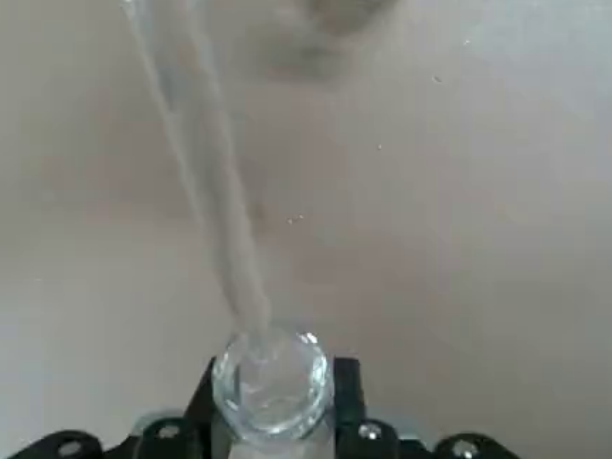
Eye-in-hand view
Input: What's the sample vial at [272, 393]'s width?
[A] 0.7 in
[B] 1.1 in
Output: B
